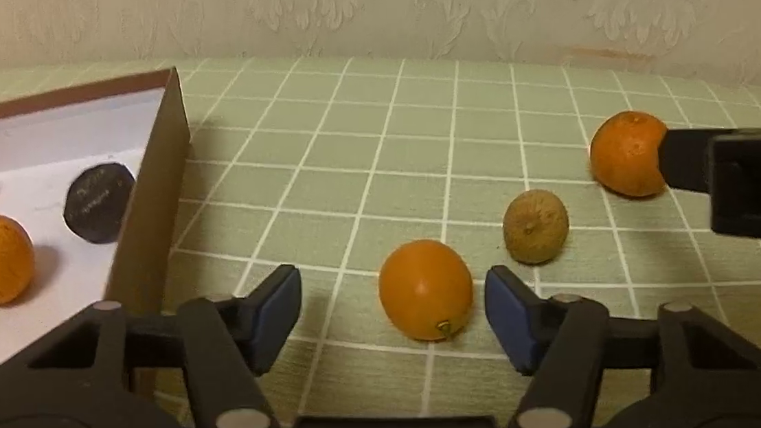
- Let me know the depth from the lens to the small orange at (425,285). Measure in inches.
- Its depth is about 6.2 inches.
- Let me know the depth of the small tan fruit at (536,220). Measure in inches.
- Its depth is about 7.4 inches.
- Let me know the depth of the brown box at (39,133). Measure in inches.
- Its depth is about 9.8 inches.
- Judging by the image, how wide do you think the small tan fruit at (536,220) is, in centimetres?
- It measures about 2.6 centimetres.
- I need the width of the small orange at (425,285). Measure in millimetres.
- Maybe 30 millimetres.
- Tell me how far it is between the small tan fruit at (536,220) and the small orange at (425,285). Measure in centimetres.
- I'd say 5.5 centimetres.
